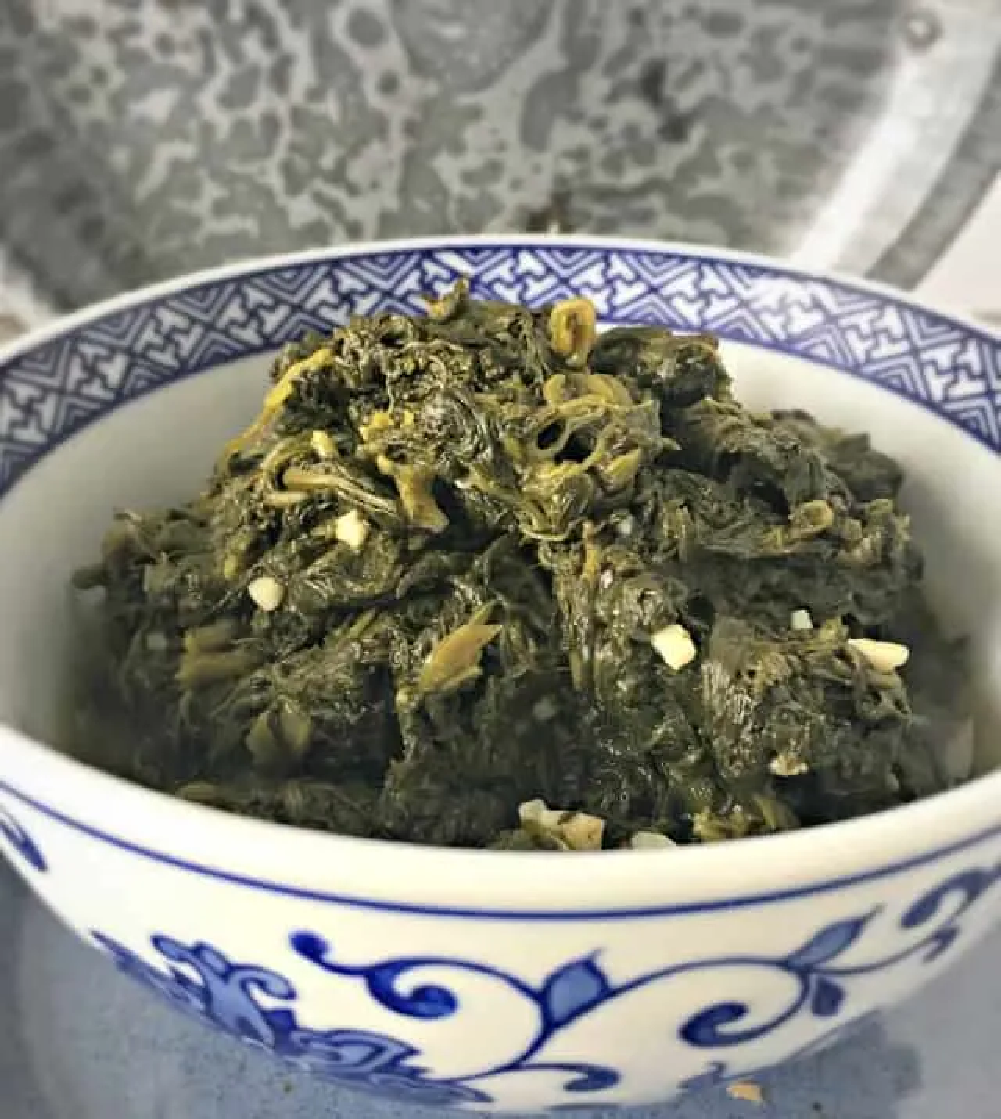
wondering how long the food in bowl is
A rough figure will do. 10cm
